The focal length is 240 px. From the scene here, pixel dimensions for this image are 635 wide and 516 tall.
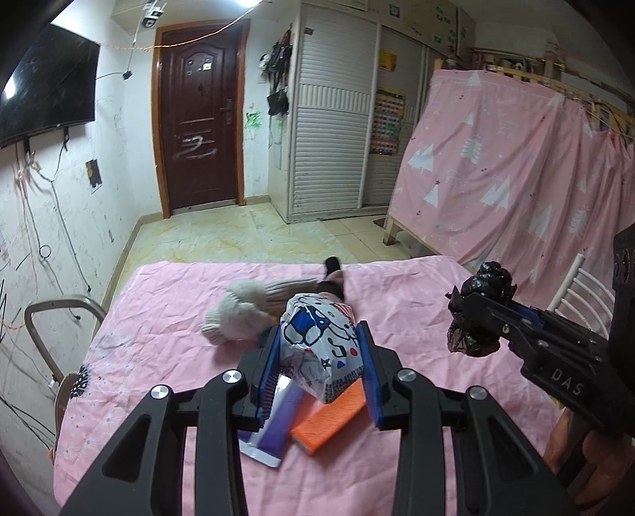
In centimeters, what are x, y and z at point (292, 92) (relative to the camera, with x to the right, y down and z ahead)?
(-20.2, -135.8, 148.8)

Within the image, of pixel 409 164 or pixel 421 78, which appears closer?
pixel 409 164

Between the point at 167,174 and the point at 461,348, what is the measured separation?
2.65 meters

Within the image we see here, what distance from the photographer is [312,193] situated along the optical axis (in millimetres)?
2109

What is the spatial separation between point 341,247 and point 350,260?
7.04 inches

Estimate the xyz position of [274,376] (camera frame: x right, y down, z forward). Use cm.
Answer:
(-1.8, 4.2, 9.0)

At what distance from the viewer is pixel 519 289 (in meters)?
1.02

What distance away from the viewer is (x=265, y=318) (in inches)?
8.98

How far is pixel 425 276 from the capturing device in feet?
1.21

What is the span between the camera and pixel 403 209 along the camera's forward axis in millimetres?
1717

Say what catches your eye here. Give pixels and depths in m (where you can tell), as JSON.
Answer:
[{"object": "chair", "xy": [67, 303]}, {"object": "cream knitted hat", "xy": [237, 313], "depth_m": 0.212}, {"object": "pink-curtained bunk", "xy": [516, 167], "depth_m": 0.945}, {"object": "orange box", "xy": [329, 420], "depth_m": 0.168}, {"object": "purple-and-white packet", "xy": [274, 432], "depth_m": 0.163}, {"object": "pink bed", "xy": [158, 337], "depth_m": 0.232}]

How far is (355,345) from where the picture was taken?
103 millimetres

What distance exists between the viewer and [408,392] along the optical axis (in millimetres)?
69

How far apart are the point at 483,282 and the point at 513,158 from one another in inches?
56.37

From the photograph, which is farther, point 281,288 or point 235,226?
point 235,226

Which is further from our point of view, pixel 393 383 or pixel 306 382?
pixel 306 382

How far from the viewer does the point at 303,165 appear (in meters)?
1.91

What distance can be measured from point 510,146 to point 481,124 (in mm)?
245
